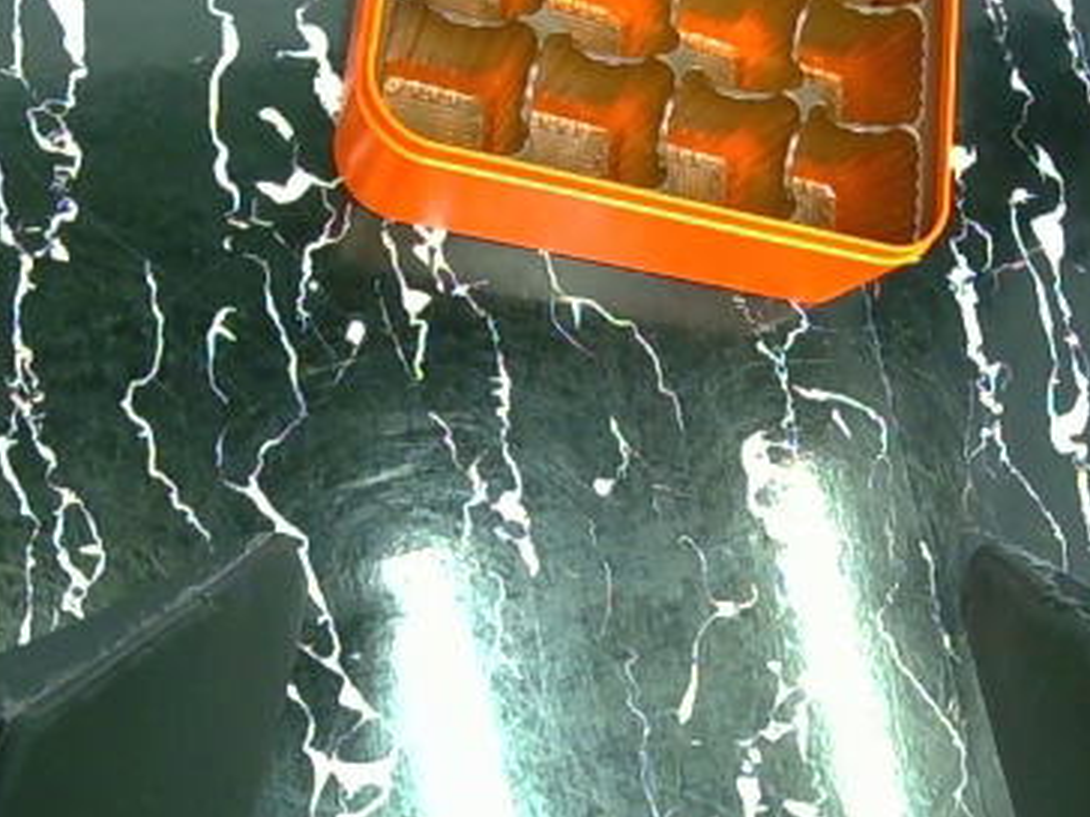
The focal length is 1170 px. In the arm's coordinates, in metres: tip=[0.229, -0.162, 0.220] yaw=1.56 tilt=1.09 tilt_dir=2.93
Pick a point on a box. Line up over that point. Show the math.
Box: at (645, 222)
Spot straight below the gripper: (379, 611)
Gap right in the picture ≈ 0.063 m
Gap up in the picture ≈ 0.113 m
Picture right, in the arm's axes = (cos(yaw), sin(yaw)) = (cos(1.56), sin(1.56)) = (0.011, 1.000)
Picture up, in the arm's axes = (-sin(yaw), cos(yaw)) = (-1.000, 0.011)
Move = gap right × picture right + gap up × picture up = 0.063 × (0.011, 1.000) + 0.113 × (-1.000, 0.011) = (-0.112, 0.064) m
Goal = tip + move = (0.229, -0.162) + (-0.112, 0.064) = (0.117, -0.098) m
Length of the move = √((-0.112)² + 0.064²) = 0.129 m
Lined up before the move (within 0.02 m)? 0.129 ≥ 0.02, so no
